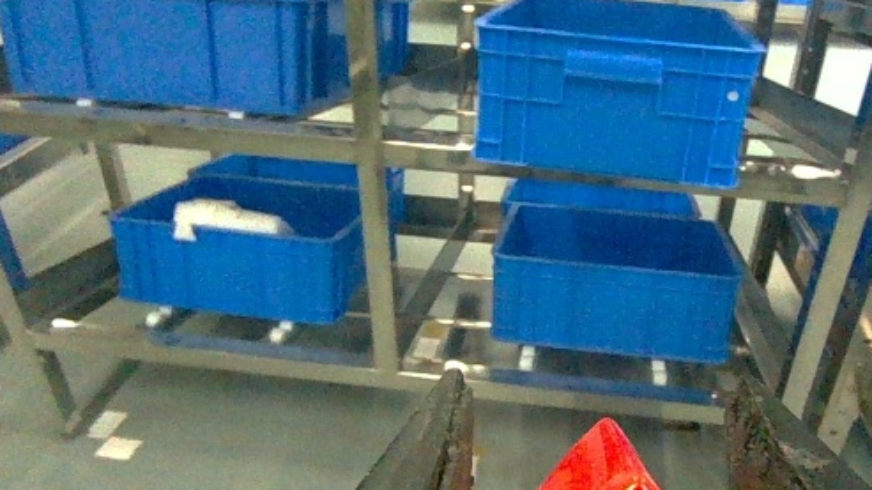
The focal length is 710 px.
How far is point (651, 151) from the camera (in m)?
0.83
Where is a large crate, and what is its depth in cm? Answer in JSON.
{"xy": [301, 278], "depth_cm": 124.8}
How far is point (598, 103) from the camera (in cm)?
81.1
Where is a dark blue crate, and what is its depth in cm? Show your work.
Position in the image: (635, 283)
Edges: (493, 270), (736, 294)
Apparent size = sqrt((736 - 493)^2 + (294 - 270)^2) = 244 px
Real size ≈ 40.6 cm
Depth = focal length * real size / apparent size = 710 * 40.6 / 244 = 118.1 cm
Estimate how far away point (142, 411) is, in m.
1.43
